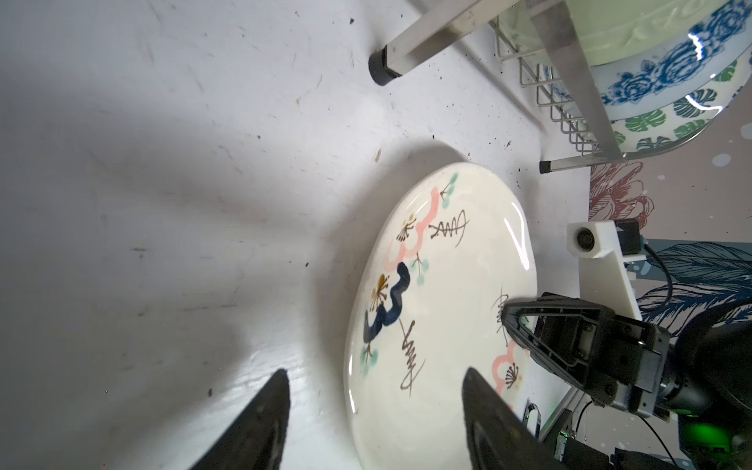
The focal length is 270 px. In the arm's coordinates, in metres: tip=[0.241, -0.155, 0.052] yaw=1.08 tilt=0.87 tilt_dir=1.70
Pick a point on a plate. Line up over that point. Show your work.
Plate: pixel (447, 264)
Going straight down, the gripper lands at: (309, 345)
Offset right in the picture ~ 0.099 m
Offset up in the picture ~ 0.027 m
Picture right, in the arm's axes = (cos(yaw), sin(yaw)) = (cos(1.08), sin(1.08)) = (0.471, 0.882)
Picture up, in the arm's axes = (-sin(yaw), cos(yaw)) = (-0.882, 0.471)
Move = offset right * picture right + offset up * picture up = 0.099 * (0.471, 0.882) + 0.027 * (-0.882, 0.471) = (0.023, 0.100) m
New position = tip + move = (0.241, -0.155) + (0.023, 0.100) = (0.264, -0.055) m
Length of the move = sqrt(0.023**2 + 0.100**2) = 0.103 m
Lined up before moving (within 0.02 m)? 0.103 >= 0.02, so no
